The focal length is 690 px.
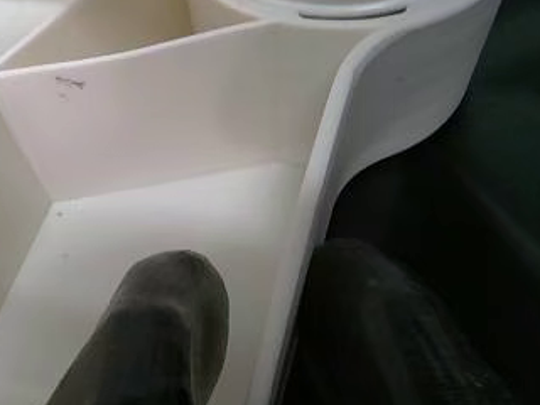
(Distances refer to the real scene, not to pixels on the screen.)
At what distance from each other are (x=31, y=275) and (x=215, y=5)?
6.6 cm

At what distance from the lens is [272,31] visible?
111 millimetres

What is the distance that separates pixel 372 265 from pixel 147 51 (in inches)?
2.26

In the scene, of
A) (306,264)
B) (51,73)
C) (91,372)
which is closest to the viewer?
(91,372)

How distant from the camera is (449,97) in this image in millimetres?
128

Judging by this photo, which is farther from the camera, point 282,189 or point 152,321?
point 282,189

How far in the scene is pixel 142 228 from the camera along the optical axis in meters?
0.139

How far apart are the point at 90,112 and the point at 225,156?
2.8 centimetres

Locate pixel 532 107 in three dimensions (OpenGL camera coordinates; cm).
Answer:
(5.1, 1.9, -14.1)

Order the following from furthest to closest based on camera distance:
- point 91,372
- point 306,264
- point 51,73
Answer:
point 51,73
point 306,264
point 91,372

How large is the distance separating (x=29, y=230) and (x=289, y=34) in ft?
0.230

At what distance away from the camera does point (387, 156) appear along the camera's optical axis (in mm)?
140

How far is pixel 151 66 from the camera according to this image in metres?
0.118

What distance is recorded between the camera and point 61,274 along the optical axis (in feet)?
0.448

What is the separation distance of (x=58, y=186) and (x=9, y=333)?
1.31 inches

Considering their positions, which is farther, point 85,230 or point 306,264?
point 85,230

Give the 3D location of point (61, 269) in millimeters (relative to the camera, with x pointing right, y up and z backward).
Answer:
(-43, -14, -137)

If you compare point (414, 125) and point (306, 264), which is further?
point (414, 125)

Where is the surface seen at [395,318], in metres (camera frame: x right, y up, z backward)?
(0.013, -0.012, -0.073)

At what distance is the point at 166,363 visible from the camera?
6.6cm

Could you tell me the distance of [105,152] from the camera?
136 millimetres

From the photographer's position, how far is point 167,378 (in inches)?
2.53
